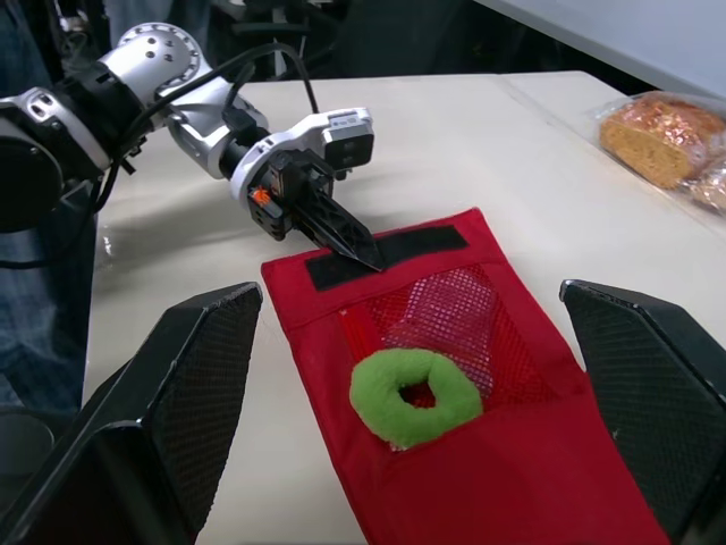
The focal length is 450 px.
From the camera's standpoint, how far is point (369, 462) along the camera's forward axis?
0.25 meters

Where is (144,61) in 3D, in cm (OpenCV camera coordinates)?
(-16.1, -15.6, 32.4)

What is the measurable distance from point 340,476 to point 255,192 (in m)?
0.20

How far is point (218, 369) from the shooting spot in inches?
2.96

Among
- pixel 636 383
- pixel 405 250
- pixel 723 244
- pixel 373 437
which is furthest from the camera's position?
pixel 723 244

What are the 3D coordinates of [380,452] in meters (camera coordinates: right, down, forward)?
(0.010, 0.101, 0.248)

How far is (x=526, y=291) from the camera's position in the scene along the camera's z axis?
13.06 inches

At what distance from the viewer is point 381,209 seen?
0.42 meters

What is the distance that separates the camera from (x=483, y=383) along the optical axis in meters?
0.28

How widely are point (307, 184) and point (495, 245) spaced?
15.9 centimetres

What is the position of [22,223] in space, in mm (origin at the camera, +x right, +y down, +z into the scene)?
(-224, -33, 287)

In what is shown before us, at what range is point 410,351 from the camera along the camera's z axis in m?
0.28

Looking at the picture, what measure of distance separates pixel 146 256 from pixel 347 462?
23.3 centimetres

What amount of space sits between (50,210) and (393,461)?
10.96 inches

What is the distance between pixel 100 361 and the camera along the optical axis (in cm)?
28.8

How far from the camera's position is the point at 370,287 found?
0.31 metres

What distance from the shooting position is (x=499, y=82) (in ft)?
2.31

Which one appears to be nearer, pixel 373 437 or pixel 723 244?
pixel 373 437

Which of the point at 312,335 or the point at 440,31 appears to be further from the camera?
the point at 440,31

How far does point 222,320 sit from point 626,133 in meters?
0.59

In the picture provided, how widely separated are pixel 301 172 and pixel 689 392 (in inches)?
10.93

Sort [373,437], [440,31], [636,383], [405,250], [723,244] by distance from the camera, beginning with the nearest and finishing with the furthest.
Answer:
[636,383]
[373,437]
[405,250]
[723,244]
[440,31]

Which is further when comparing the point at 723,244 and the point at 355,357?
the point at 723,244
